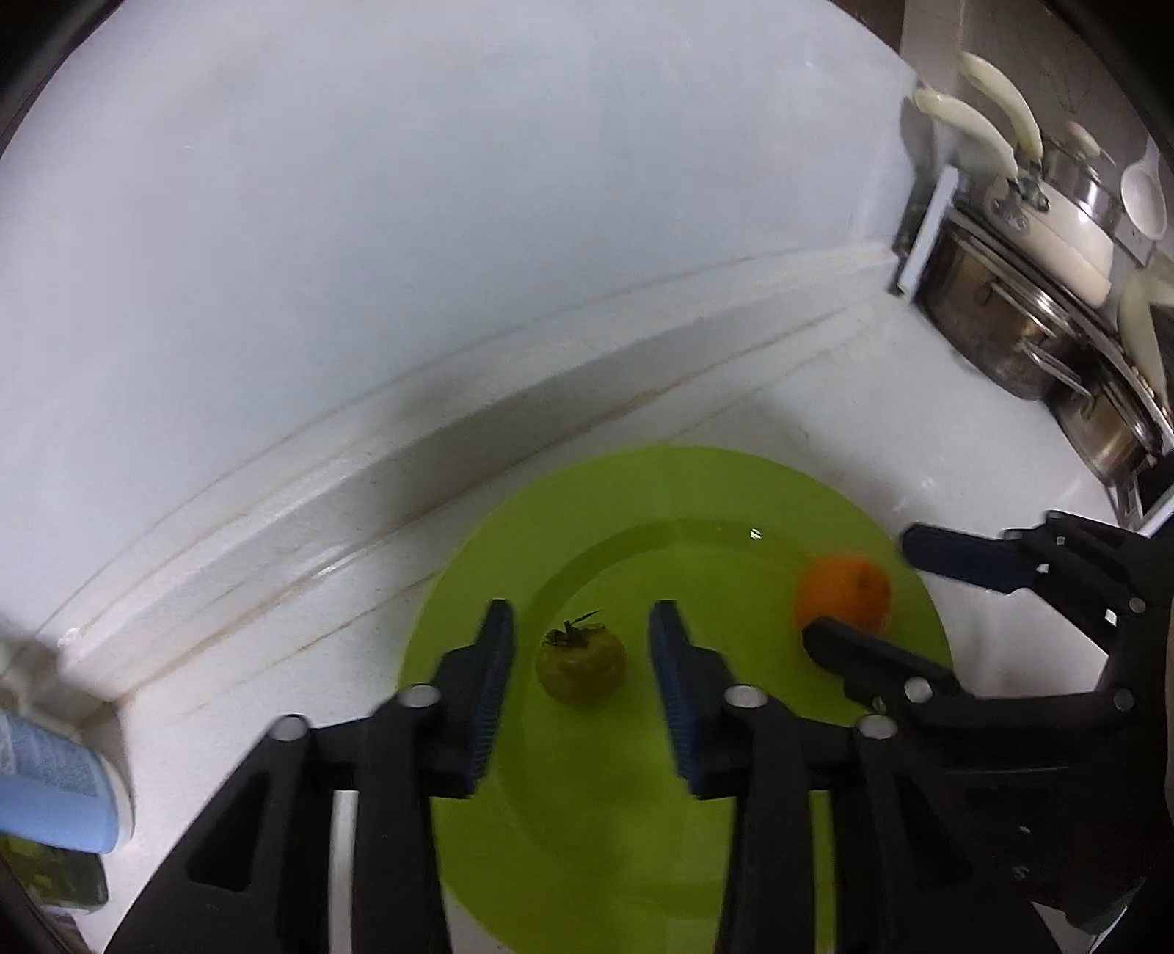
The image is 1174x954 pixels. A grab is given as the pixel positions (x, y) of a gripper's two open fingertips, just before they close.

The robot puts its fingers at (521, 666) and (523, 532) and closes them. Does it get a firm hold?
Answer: No

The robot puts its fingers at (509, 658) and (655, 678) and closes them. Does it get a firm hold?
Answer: Yes

